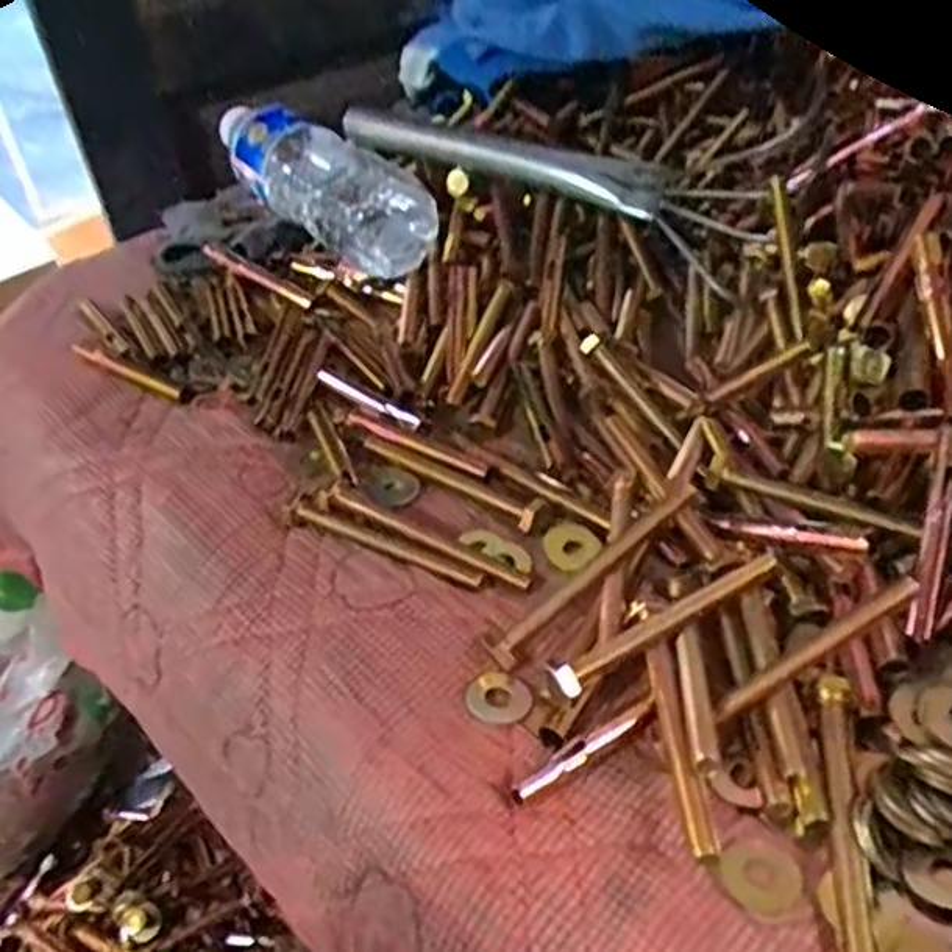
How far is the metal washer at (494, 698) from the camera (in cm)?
34.5
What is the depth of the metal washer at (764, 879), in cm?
28.6
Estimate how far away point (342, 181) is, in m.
0.579
